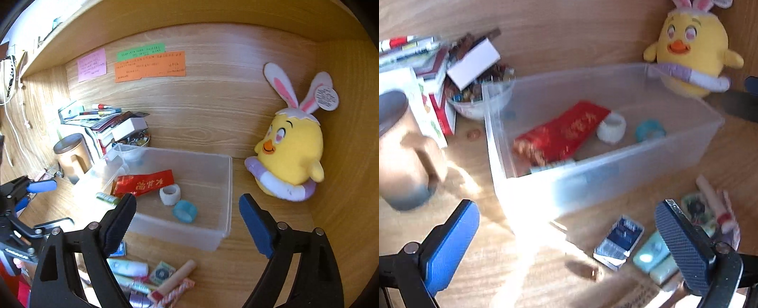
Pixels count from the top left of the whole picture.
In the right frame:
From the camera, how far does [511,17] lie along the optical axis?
11.59 inches

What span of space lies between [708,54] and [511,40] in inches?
13.24

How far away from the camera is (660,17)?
37.3cm

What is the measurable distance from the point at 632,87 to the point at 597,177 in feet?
0.693

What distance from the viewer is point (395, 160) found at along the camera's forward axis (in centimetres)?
15.8

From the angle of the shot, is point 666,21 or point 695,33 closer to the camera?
point 695,33

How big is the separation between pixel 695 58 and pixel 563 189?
316 millimetres

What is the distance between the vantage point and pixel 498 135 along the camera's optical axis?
0.271 m

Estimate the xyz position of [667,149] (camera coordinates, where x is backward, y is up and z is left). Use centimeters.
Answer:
(-20.0, 0.3, -9.7)

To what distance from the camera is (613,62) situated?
0.418 m

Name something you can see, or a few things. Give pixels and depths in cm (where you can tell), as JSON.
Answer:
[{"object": "white tape roll", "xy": [613, 126], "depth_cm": 27.2}, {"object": "blue tape roll", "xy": [650, 130], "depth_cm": 26.0}, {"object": "brown lidded mug", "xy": [389, 149], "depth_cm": 14.8}, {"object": "red packet", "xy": [564, 130], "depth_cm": 26.7}, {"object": "yellow chick plush", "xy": [692, 52], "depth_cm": 30.2}, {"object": "clear plastic bin", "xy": [532, 173]}]

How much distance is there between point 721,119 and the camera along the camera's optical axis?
214mm

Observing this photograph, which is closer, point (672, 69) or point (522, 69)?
point (672, 69)

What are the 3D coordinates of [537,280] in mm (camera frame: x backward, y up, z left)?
(-169, -111, 27)

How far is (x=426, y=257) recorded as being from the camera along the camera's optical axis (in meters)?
0.061

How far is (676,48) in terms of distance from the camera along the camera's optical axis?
32.3 centimetres

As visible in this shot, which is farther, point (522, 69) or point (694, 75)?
point (522, 69)

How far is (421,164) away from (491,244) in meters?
0.109
